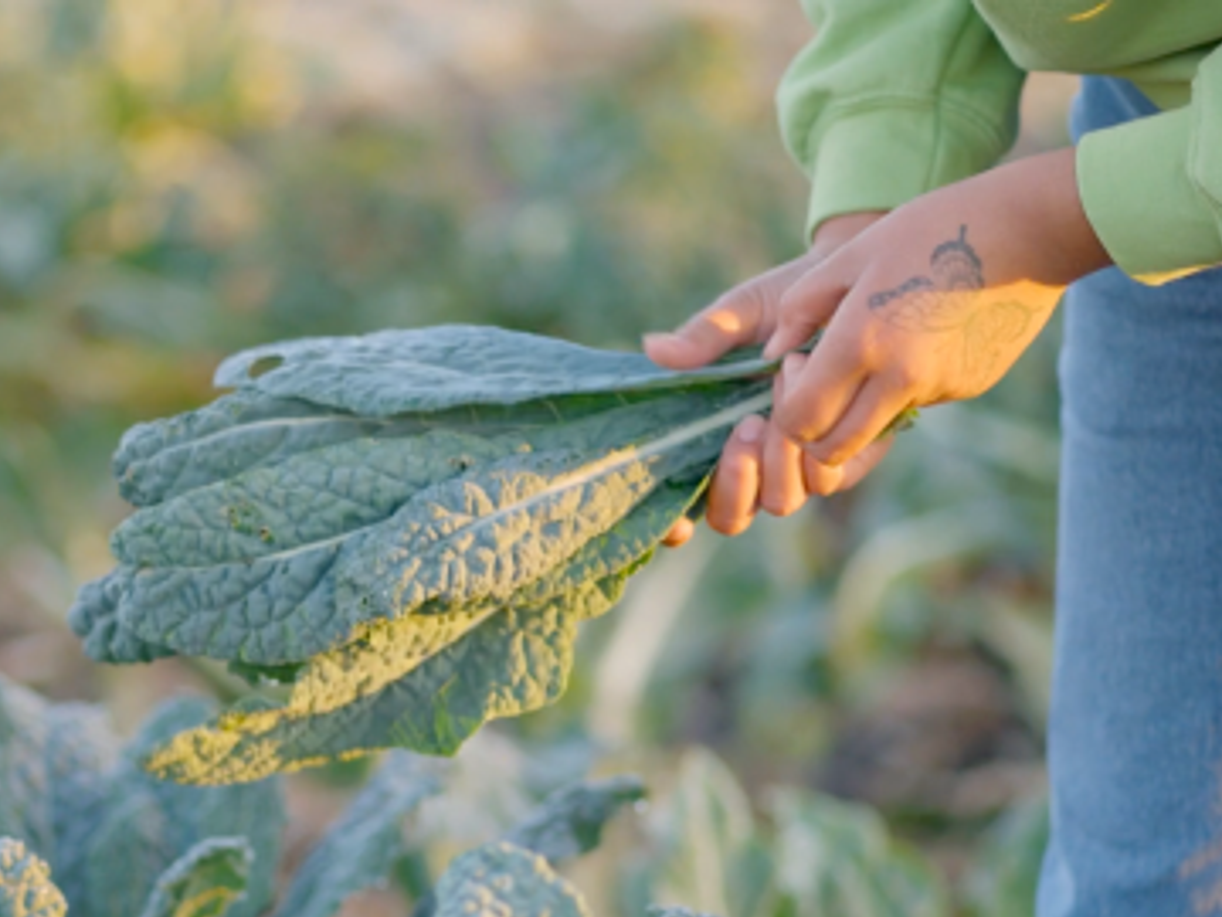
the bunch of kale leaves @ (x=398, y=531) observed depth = 1.164 m
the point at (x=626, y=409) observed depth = 1.231 m
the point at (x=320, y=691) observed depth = 1.201 m
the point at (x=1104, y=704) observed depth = 1.348 m
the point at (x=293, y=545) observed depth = 1.192 m
